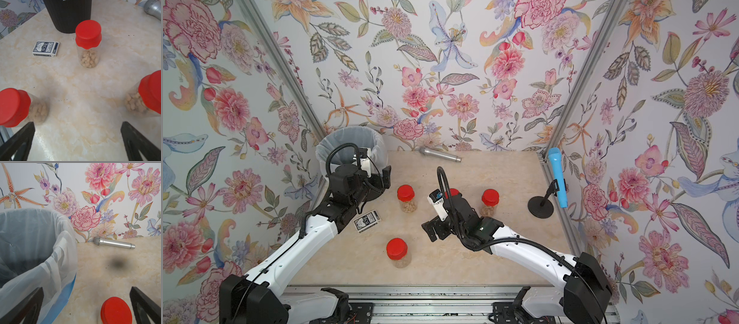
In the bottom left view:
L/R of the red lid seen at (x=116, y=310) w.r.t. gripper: right
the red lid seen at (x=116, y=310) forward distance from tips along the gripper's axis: 5.9 cm
